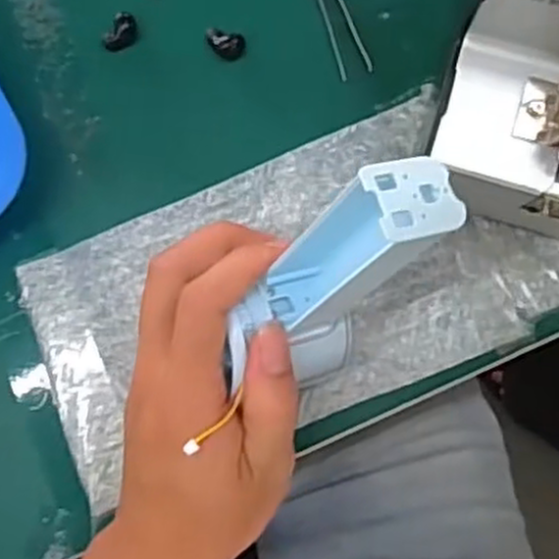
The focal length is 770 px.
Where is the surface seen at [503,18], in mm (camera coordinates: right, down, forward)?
(87, -102, 290)

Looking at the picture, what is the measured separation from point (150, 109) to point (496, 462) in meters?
0.359

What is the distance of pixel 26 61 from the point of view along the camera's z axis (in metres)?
0.385

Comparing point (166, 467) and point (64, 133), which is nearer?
point (166, 467)

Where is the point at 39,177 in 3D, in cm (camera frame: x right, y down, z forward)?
(-12.1, -5.2, 38.3)

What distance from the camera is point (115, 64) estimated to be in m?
0.385

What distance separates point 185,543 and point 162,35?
24.2cm

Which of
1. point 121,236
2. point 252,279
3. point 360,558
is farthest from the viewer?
point 360,558

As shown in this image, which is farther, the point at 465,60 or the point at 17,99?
the point at 17,99

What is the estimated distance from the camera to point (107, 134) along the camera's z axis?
38.5 centimetres

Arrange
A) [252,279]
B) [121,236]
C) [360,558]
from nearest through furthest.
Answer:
[252,279]
[121,236]
[360,558]

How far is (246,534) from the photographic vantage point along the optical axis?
12.48 inches

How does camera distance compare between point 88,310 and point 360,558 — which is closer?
point 88,310

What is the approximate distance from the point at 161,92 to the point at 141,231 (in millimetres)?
76

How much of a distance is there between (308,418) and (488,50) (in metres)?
0.181

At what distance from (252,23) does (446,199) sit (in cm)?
19.5

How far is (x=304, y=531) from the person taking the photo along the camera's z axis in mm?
516

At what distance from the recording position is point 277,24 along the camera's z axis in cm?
38.3

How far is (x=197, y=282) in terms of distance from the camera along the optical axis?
293mm

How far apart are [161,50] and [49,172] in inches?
3.32

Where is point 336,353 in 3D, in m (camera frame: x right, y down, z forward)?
(0.024, 0.030, 0.325)

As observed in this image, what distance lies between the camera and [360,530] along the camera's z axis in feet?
1.694

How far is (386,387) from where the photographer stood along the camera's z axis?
1.195 ft
